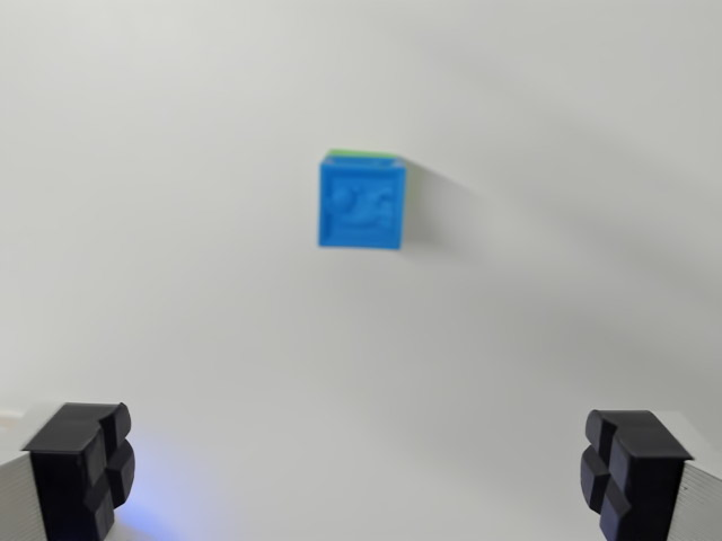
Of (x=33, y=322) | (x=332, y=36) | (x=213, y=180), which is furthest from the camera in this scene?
(x=33, y=322)

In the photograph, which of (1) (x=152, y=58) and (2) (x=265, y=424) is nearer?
(1) (x=152, y=58)

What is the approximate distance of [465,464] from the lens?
527mm

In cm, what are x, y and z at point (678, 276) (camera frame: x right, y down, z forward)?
(25.7, 0.4, 48.0)

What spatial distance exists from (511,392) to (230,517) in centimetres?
28.7

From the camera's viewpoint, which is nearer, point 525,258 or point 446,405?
point 525,258

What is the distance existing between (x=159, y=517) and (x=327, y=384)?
0.211 meters

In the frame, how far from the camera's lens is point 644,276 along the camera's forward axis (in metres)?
0.479

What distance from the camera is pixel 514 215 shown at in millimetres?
465

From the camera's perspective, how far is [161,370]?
0.501 metres

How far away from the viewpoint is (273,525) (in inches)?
21.43

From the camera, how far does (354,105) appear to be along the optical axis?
442mm

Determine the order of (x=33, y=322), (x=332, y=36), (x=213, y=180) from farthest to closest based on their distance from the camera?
(x=33, y=322)
(x=213, y=180)
(x=332, y=36)

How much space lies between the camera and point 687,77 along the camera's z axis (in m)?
0.436

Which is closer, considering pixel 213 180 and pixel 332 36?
pixel 332 36

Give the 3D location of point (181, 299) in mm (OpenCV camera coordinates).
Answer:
(-160, 23, 484)

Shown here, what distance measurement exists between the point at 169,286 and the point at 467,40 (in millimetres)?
309

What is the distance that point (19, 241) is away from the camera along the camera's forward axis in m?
0.470

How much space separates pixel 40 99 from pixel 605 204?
45.0 cm

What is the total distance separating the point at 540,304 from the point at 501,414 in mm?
107

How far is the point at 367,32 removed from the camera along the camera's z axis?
0.429 m

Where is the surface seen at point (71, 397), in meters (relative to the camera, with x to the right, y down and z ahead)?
(-0.263, 0.110, 0.508)

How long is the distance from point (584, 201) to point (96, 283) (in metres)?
0.407
